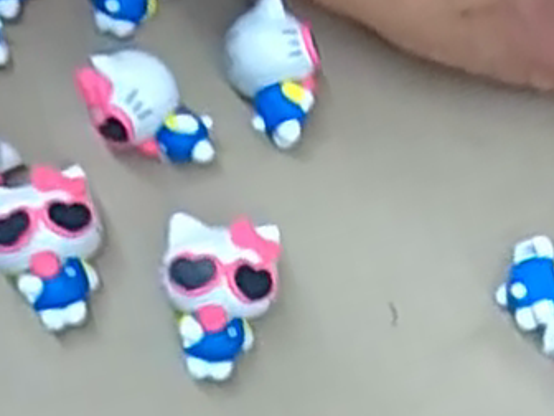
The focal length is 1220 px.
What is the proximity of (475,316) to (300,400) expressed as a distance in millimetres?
46

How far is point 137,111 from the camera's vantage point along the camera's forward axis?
0.931 feet

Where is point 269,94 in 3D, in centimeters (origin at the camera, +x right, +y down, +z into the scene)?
(-0.2, -2.7, 29.5)

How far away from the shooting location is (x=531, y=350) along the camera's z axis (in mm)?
283

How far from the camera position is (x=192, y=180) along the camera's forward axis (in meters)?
0.300

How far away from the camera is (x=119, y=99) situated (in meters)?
0.283

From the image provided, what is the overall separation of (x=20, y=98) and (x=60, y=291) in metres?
0.060

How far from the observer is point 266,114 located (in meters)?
0.296

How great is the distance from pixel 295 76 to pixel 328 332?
62 millimetres

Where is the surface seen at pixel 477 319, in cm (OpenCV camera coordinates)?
(4.7, 2.6, 28.5)

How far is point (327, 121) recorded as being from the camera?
12.01 inches

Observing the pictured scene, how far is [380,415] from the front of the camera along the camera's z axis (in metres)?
0.275

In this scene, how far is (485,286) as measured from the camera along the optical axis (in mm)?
287

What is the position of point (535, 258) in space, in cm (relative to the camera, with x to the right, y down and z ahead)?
(6.1, 1.2, 28.5)

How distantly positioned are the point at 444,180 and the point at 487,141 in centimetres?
1.6

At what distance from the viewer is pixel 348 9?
0.289 metres

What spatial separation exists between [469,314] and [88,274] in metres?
0.089

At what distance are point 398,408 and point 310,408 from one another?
20 millimetres
